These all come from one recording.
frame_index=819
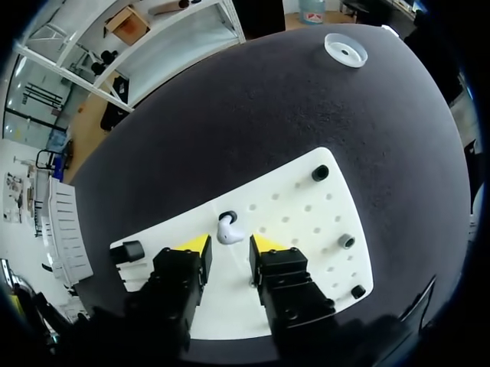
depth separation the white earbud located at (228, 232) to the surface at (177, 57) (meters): 0.919
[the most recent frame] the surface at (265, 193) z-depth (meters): 0.129
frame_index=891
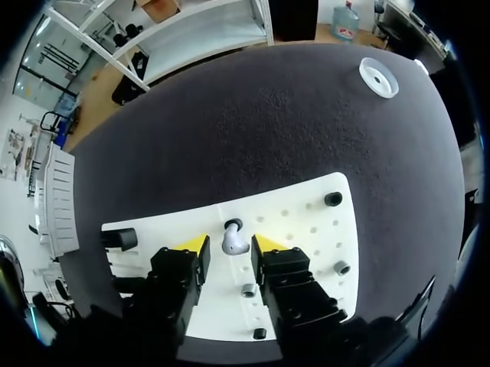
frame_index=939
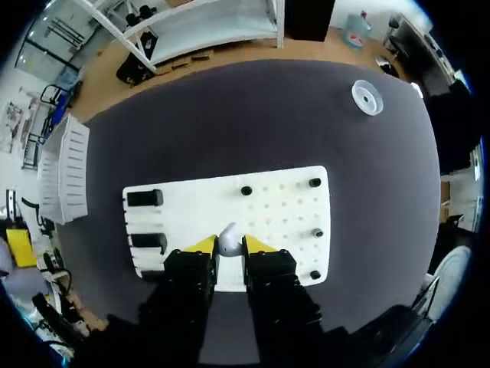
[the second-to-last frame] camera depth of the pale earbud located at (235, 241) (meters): 0.095
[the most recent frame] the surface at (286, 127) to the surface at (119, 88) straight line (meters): 1.972
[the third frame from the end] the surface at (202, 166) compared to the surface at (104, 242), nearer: surface at (202, 166)
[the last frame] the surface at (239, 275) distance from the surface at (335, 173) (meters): 0.181
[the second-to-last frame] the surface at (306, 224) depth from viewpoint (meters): 0.117
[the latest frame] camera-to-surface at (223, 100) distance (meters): 0.207
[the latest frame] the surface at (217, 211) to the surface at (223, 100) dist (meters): 0.149
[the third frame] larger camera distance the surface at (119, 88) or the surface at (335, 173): surface at (119, 88)
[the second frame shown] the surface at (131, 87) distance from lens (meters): 1.085
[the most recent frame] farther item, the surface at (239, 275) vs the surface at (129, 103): surface at (129, 103)
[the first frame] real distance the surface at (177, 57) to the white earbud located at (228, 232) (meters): 1.489
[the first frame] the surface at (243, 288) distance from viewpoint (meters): 0.122
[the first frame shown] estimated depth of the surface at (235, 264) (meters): 0.127
